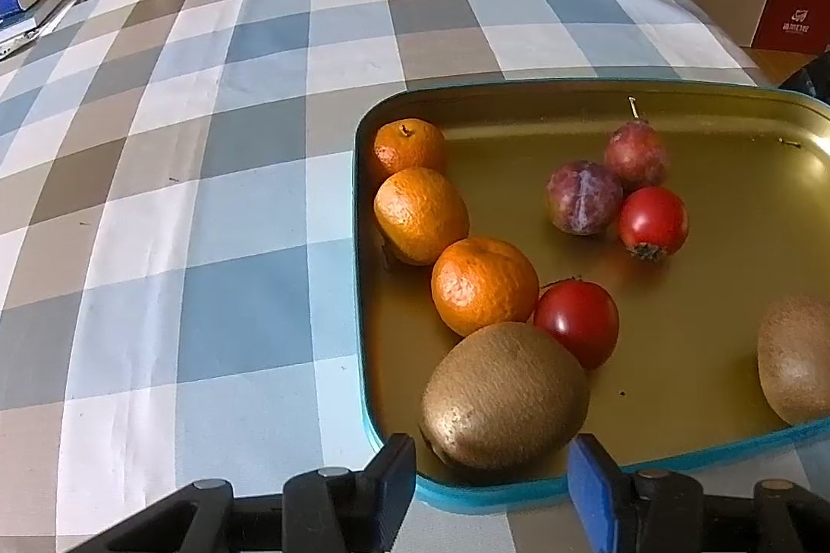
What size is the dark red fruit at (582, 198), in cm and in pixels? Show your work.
Physical size ≈ 3.5 cm
Edge pixels: (547, 198), (623, 198)
Size in the image = 623 − 547 = 76 px
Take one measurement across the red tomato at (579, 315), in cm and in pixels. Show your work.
Physical size ≈ 3.5 cm
Edge pixels: (548, 288), (614, 346)
Size in the image = √((614 − 548)² + (346 − 288)²) = 88 px
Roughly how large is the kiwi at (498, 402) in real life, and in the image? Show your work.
Physical size ≈ 5.6 cm
Edge pixels: (433, 447), (570, 353)
Size in the image = √((570 − 433)² + (447 − 353)²) = 166 px
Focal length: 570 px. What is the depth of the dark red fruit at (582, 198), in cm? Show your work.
Depth = focal length × physical size / size in the image = 570 × 3.5 / 76 = 26.2 cm
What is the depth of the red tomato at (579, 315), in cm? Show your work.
Depth = focal length × physical size / size in the image = 570 × 3.5 / 88 = 22.7 cm
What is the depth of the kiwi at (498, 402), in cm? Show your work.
Depth = focal length × physical size / size in the image = 570 × 5.6 / 166 = 19.2 cm
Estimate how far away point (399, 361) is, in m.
0.231
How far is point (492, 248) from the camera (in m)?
0.226
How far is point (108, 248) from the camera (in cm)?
25.7
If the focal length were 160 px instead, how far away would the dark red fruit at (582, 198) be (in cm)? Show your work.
Depth = focal length × physical size / size in the image = 160 × 3.5 / 76 = 7.4 cm
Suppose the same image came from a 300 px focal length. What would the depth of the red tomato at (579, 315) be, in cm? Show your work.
Depth = focal length × physical size / size in the image = 300 × 3.5 / 88 = 11.9 cm
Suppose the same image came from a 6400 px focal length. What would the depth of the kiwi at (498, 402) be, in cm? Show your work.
Depth = focal length × physical size / size in the image = 6400 × 5.6 / 166 = 215.9 cm
